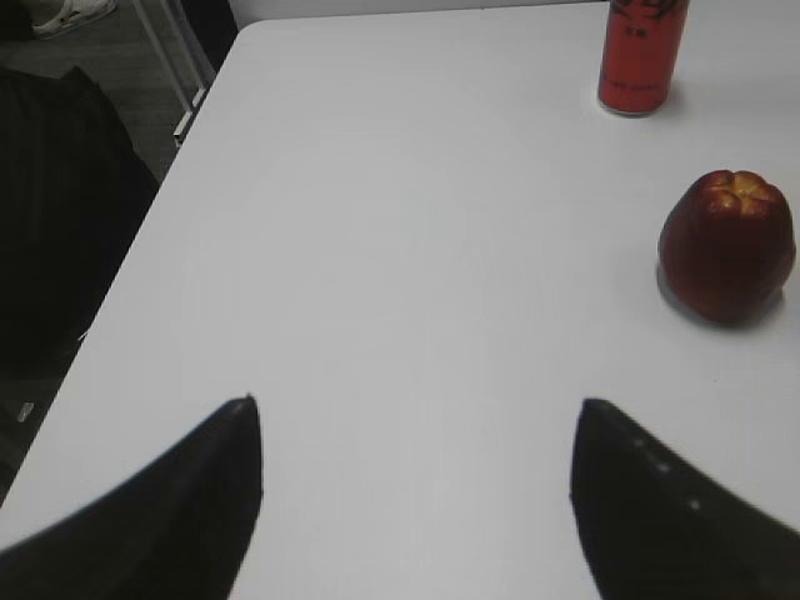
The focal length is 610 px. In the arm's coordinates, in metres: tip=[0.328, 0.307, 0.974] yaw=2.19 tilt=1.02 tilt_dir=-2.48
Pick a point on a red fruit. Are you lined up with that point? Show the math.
Red fruit: at (728, 248)
Going straight down, the gripper lands: below the picture
Error right in the picture: about 0.158 m
Error up in the picture: about 0.166 m
Picture right, in the arm's axes = (cos(yaw), sin(yaw)) = (cos(2.19), sin(2.19)) = (-0.580, 0.814)
Picture up, in the arm's axes = (-sin(yaw), cos(yaw)) = (-0.814, -0.580)
Move = error right * picture right + error up * picture up = 0.158 * (-0.580, 0.814) + 0.166 * (-0.814, -0.580) = (-0.227, 0.032) m
Goal = tip + move = (0.328, 0.307) + (-0.227, 0.032) = (0.101, 0.339) m
Distance to move = sqrt((-0.227)^2 + 0.032^2) = 0.229 m
Lined up (within 0.02 m)? 0.229 >= 0.02, so no
